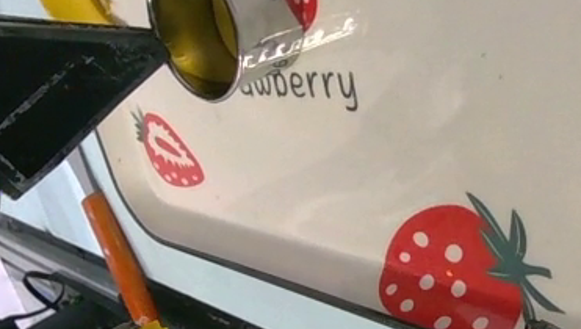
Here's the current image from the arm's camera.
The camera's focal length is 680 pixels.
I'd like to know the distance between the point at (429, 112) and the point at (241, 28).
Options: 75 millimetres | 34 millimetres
75 millimetres
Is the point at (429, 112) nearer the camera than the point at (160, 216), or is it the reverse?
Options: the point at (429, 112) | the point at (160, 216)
the point at (429, 112)
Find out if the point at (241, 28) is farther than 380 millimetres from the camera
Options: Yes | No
No
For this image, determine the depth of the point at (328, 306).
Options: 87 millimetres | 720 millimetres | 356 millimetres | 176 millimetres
356 millimetres
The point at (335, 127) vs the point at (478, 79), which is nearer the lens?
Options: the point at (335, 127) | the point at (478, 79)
the point at (478, 79)
